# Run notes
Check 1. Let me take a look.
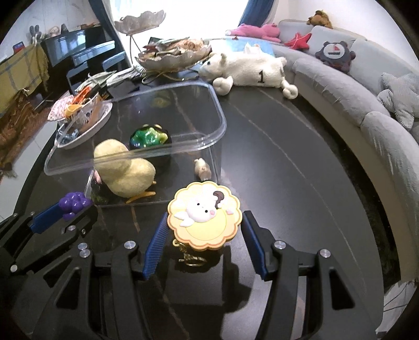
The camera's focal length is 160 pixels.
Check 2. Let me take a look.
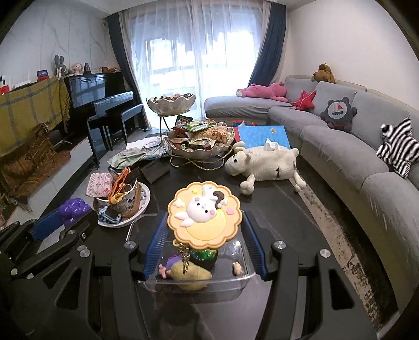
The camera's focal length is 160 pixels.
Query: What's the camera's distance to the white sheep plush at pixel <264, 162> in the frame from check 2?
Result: 0.512 m.
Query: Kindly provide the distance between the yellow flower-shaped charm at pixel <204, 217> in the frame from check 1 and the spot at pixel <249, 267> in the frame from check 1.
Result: 0.090 m.
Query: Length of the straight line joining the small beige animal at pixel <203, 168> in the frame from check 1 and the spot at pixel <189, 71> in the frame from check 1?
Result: 0.519 m.
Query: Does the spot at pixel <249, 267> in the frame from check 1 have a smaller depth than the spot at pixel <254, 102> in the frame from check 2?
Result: Yep.
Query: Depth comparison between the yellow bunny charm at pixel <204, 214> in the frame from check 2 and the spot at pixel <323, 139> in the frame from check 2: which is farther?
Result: The spot at pixel <323, 139> in the frame from check 2.
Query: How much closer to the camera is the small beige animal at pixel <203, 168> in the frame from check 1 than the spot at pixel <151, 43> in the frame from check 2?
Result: 1.790 m.
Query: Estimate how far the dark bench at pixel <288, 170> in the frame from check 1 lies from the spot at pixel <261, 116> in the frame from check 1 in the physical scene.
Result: 0.145 m.
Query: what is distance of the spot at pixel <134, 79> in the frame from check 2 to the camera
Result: 2.147 m.
